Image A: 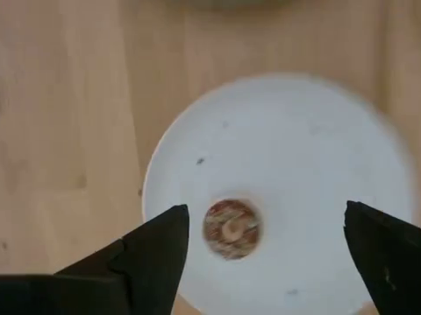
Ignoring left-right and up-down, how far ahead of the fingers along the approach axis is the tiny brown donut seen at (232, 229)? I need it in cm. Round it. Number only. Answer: 10
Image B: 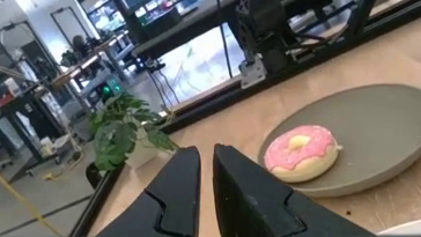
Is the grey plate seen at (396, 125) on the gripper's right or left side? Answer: right
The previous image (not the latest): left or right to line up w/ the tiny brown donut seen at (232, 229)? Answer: left
